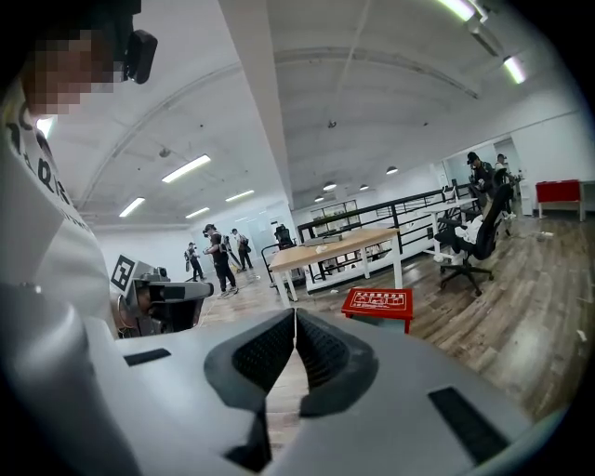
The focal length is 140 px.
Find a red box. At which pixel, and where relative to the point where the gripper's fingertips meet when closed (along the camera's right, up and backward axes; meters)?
(379,302), offset (0.443, -0.270, -0.532)

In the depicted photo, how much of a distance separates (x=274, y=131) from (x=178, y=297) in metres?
1.823

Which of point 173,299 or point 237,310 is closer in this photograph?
point 173,299

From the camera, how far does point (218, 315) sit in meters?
1.981

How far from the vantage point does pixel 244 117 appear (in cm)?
240.9

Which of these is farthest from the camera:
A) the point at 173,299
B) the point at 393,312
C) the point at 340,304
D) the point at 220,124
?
the point at 220,124

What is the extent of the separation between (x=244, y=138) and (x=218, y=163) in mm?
1253

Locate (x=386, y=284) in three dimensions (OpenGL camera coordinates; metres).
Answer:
(1.172, -0.563, -1.611)

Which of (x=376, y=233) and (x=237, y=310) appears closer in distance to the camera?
(x=376, y=233)

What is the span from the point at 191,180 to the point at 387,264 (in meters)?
5.853

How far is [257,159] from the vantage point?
4252 millimetres

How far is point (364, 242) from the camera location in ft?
3.699

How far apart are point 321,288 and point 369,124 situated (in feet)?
15.618

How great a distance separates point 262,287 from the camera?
2819 mm

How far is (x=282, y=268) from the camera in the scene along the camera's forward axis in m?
1.129

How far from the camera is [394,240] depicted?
115.3 centimetres

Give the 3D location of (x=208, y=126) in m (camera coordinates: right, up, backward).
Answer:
(-1.898, 2.473, -2.254)

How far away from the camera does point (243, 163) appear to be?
4.203 m
